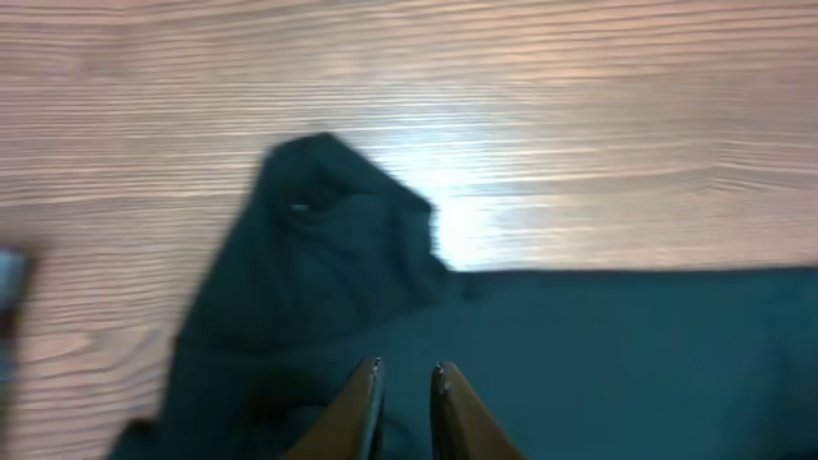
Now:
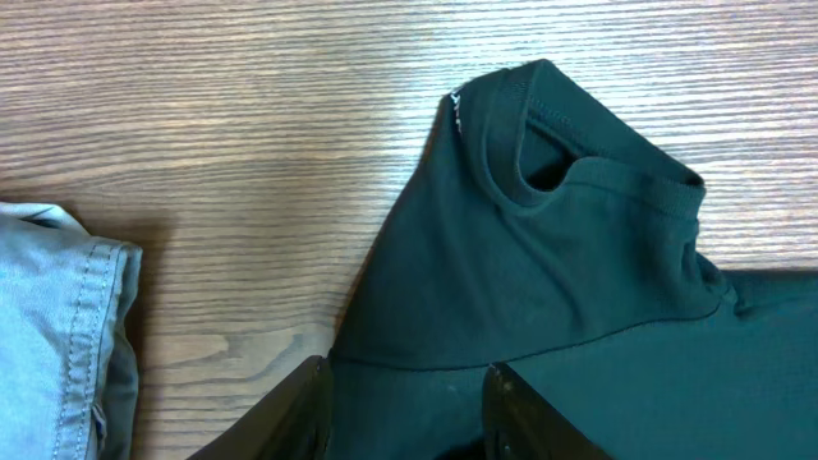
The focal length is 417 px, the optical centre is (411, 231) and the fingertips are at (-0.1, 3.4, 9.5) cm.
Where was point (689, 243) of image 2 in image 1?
[424, 251]
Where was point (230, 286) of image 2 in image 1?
[95, 293]
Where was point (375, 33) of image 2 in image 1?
[217, 113]
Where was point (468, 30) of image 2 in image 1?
[281, 112]
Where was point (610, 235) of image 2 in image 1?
[375, 248]
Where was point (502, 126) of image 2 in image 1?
[297, 173]
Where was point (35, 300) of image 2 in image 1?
out of view
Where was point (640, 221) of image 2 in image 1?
[394, 237]
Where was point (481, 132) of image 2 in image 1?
[284, 177]
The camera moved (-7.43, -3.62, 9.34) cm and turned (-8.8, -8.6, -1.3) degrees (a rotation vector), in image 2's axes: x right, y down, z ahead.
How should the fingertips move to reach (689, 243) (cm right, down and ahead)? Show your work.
Match in image 1: (424, 251)
Lens distortion: small
With the camera's turn undone = (424, 251) rotated by (8.8, 8.6, 1.3) degrees = (488, 187)
Shift in x = 488 - 689 = -201 px
Pixels from centre = 488 - 411 = 77 px
Depth = (focal length * move right - pixels from centre * move ahead) / shift = (417 * (-7.43) - 77 * 9.34) / (-201) = (-3098.31 - 719.18) / (-201) = -3817.49 / (-201) = 19.0 cm
Right of the camera = (x - centre x) * depth / focal length = (689 - 411) * 19.0 / 417 = 12.7 cm
Down from the camera = (y - centre y) * depth / focal length = (243 - 231) * 19.0 / 417 = 0.5 cm
From the fingertips = (right, down, depth) - fingertips = (12.7, 0.5, 19.0) - (-0.1, 3.4, 9.5) = (12.8, -2.9, 9.5) cm
If I closed now, would that point be between the fingertips? no
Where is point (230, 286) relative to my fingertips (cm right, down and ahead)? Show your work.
Match in image 1: (95, 293)
Lens distortion: small
With the camera's turn undone = (95, 293) rotated by (8.8, 8.6, 1.3) degrees = (186, 220)
Shift in y = 220 - 286 = -66 px
Pixels from centre = 220 - 231 = -11 px
Depth = (focal length * move down - pixels from centre * move ahead) / shift = (417 * (-3.62) - (-11) * 9.34) / (-66) = (-1509.54 - (-102.74)) / (-66) = -1406.8 / (-66) = 21.3 cm
Right of the camera = (x - centre x) * depth / focal length = (230 - 411) * 21.3 / 417 = -9.2 cm
Down from the camera = (y - centre y) * depth / focal length = (286 - 231) * 21.3 / 417 = 2.8 cm
From the fingertips = (right, down, depth) - fingertips = (-9.2, 2.8, 21.3) - (-0.1, 3.4, 9.5) = (-9.1, -0.6, 11.8) cm
If I closed now, would that point be between the fingertips? no
